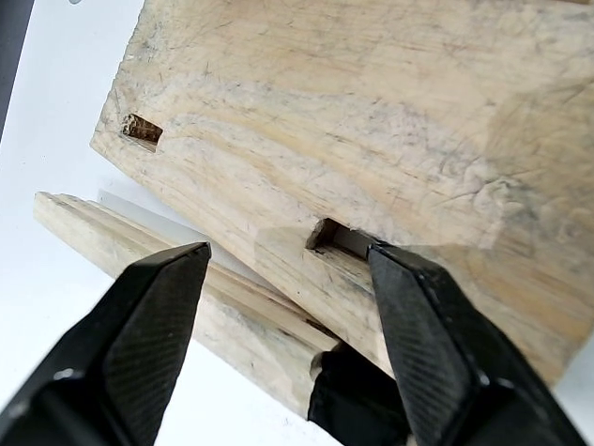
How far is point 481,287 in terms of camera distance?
0.260 ft

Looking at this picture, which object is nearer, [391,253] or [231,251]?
[391,253]

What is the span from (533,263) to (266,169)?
90mm

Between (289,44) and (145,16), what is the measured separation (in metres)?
0.102

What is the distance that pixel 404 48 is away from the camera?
101 mm

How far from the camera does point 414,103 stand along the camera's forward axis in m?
0.098

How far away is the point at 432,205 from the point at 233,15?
11.7 centimetres

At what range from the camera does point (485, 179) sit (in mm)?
87

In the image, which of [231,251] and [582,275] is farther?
[231,251]

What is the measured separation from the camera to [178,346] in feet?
0.260

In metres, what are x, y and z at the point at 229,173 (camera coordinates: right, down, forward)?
(-0.029, -0.021, 0.122)

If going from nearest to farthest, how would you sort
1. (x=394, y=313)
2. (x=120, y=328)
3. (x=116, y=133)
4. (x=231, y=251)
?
1. (x=120, y=328)
2. (x=394, y=313)
3. (x=231, y=251)
4. (x=116, y=133)

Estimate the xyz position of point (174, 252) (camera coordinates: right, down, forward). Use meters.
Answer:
(-0.037, 0.009, 0.085)

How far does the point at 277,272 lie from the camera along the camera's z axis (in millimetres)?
108

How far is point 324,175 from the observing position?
0.334 feet

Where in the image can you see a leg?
[137,251]

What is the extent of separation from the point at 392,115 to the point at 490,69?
2.9cm

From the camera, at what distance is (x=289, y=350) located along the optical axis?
0.302 feet
